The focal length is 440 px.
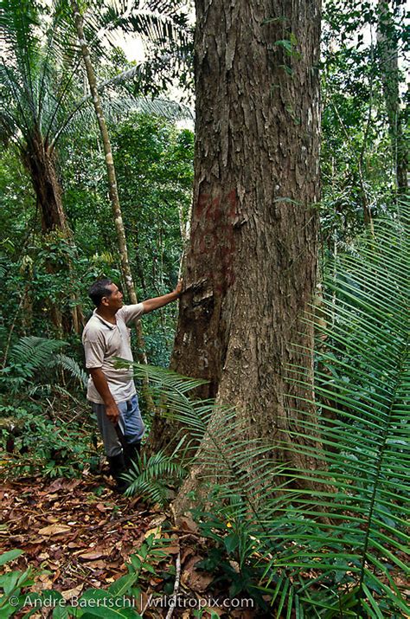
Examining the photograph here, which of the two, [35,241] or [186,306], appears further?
[35,241]

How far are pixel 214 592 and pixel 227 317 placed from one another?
1.36 m

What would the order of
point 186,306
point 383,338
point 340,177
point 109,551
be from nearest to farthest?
point 383,338, point 109,551, point 186,306, point 340,177

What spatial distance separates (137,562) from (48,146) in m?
8.01

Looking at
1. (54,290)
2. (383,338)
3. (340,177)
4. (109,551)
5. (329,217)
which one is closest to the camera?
(383,338)

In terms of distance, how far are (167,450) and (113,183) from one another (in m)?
4.66

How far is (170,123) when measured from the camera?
460 inches

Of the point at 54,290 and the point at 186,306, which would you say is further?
the point at 54,290

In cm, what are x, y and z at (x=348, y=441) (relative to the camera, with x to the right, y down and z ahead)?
(47, 43, 142)

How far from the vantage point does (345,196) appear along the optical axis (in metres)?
4.68

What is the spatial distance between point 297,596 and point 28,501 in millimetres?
2167

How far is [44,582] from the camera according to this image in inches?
76.1

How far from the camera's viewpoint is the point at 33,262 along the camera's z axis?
7066 mm

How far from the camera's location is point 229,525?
7.29ft

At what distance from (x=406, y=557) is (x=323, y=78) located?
508 centimetres

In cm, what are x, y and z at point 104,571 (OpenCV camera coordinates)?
(-46, 120, 200)

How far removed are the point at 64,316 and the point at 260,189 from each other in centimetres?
635

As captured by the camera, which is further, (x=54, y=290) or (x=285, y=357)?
(x=54, y=290)

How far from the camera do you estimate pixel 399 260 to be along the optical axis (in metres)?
1.76

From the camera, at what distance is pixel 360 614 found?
136 cm

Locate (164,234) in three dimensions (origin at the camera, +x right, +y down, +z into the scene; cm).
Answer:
(-102, -190, 1103)

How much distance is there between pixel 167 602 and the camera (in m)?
1.72

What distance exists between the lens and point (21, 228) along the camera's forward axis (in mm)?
9219
